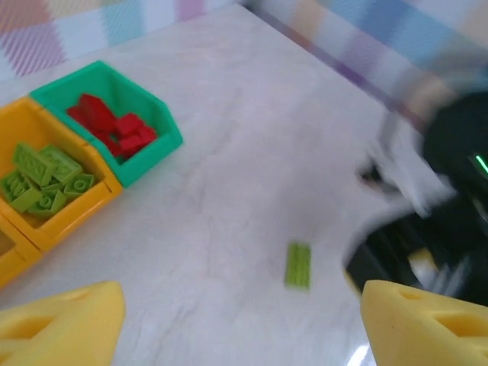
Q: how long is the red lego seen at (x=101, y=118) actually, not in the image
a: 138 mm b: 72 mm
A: b
